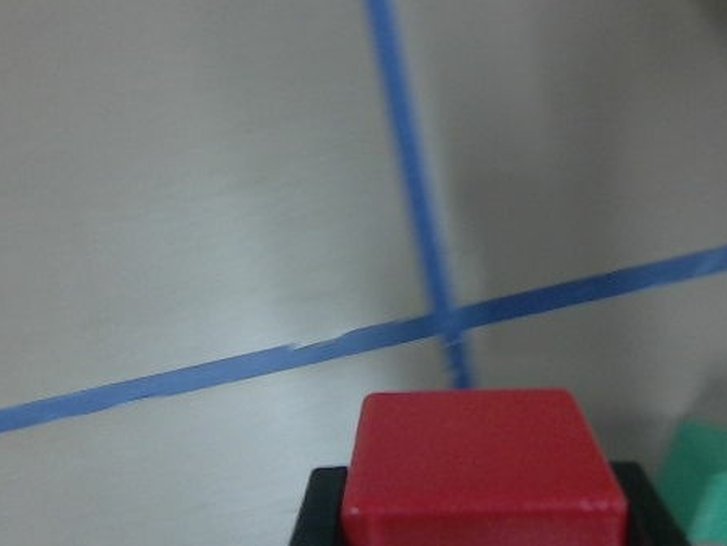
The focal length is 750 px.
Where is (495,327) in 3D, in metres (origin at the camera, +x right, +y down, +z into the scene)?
(0.053, 0.022, 0.299)

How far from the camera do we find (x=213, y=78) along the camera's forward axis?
0.292 meters

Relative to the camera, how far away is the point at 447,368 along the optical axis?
305mm

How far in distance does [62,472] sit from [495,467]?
25.1cm

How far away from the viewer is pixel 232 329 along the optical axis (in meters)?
0.311

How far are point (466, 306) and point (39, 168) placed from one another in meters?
0.179

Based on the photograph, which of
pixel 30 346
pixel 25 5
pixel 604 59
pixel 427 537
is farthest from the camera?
pixel 30 346

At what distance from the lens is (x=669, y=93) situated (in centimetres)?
27.4

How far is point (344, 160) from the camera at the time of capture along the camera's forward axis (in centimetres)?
29.3

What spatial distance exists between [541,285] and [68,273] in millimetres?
190

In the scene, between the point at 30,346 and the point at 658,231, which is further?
the point at 30,346

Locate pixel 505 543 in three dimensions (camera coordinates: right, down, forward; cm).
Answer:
(2.4, 4.6, 12.8)

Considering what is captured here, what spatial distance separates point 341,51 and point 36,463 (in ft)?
0.707

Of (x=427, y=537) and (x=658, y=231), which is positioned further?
(x=658, y=231)

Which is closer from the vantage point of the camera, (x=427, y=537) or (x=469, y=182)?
(x=427, y=537)

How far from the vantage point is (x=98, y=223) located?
0.309m

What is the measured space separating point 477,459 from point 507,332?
162mm

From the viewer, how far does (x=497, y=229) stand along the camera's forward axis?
0.291 m

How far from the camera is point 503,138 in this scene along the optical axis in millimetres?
284

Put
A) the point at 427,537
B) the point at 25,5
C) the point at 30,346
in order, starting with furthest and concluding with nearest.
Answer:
the point at 30,346 > the point at 25,5 > the point at 427,537

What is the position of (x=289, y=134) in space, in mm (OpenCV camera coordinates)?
(-29, -54, 293)

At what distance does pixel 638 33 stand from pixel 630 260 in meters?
0.086

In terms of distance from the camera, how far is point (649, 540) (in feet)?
0.405
